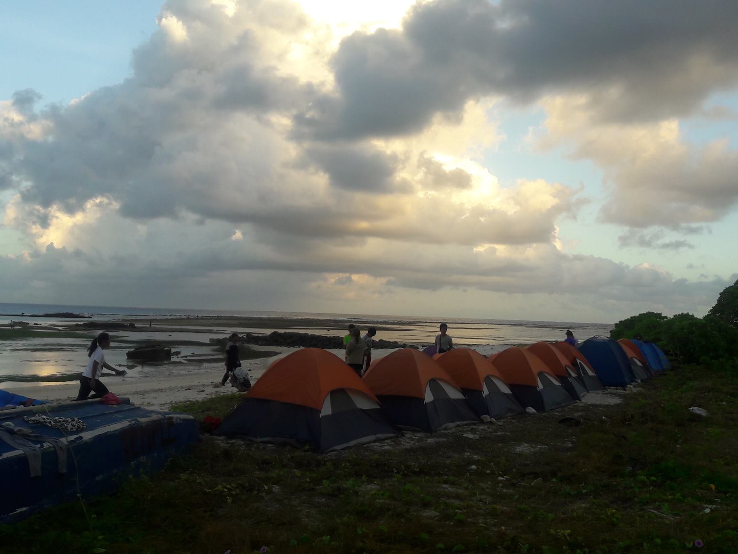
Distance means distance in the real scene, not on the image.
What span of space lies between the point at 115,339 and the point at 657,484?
1774 inches

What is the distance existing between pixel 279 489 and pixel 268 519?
117cm

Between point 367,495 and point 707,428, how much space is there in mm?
8467

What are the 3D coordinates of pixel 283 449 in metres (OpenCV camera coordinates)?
(-1.40, 2.86, 9.35)

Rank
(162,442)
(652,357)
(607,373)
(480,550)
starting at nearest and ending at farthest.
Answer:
1. (480,550)
2. (162,442)
3. (607,373)
4. (652,357)

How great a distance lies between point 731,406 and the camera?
1442 cm

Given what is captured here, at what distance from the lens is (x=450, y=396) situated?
12.0 metres

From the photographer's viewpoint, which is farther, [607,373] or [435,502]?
[607,373]

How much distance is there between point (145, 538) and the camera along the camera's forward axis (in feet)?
17.9

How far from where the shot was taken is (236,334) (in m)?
16.2

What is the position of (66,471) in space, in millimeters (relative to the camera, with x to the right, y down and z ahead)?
(-3189, 2049, 6033)

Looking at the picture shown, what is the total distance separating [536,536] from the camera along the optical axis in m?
5.61

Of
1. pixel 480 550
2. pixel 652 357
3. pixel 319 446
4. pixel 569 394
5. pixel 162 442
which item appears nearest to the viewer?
pixel 480 550

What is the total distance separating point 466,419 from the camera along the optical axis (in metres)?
12.1

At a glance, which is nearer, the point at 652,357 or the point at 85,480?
the point at 85,480

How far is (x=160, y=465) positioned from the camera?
773cm

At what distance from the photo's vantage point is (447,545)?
5.44 m

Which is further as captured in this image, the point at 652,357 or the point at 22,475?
the point at 652,357

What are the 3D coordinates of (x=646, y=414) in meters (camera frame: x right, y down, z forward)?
(6.05, 3.00, 12.16)

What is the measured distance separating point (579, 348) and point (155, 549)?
1836cm

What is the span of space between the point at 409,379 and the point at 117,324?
6279 cm

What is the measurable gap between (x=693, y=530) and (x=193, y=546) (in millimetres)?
4957

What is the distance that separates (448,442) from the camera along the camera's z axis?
34.0 feet
